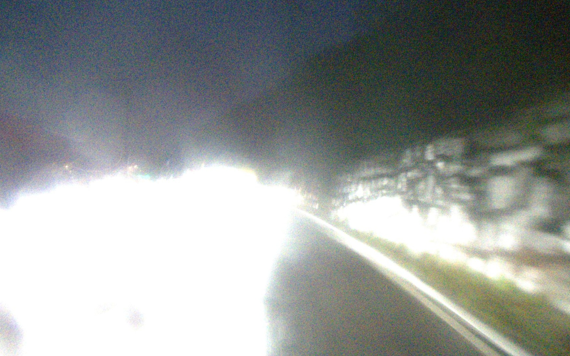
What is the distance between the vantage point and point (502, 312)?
644 cm

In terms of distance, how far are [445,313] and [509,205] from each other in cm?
233

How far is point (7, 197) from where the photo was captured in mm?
7664

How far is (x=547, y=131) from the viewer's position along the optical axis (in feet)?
24.7

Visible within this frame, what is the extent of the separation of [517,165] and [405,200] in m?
7.25

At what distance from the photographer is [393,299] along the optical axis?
26.6ft

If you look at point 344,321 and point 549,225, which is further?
point 549,225

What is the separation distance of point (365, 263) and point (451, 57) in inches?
502

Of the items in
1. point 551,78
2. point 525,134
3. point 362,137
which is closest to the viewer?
point 525,134

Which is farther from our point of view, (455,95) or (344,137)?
(344,137)

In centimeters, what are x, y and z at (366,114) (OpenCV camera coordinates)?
(597, -446, 4173)

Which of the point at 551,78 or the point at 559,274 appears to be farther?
the point at 551,78

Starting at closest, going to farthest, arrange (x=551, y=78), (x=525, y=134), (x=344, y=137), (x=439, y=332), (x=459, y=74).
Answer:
(x=439, y=332) → (x=525, y=134) → (x=551, y=78) → (x=459, y=74) → (x=344, y=137)

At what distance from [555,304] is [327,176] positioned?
1135 inches

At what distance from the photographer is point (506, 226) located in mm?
8448

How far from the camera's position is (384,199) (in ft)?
61.7

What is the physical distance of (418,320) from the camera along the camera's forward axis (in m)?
6.73

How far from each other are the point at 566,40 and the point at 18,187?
12080 millimetres

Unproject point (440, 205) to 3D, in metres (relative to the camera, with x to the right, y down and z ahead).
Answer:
(3.31, 0.55, 12.09)

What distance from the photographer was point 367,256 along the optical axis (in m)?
12.8

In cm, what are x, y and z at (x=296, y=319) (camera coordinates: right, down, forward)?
(14, 159, 671)

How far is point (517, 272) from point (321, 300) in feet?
8.80

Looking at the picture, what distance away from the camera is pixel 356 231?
18844mm
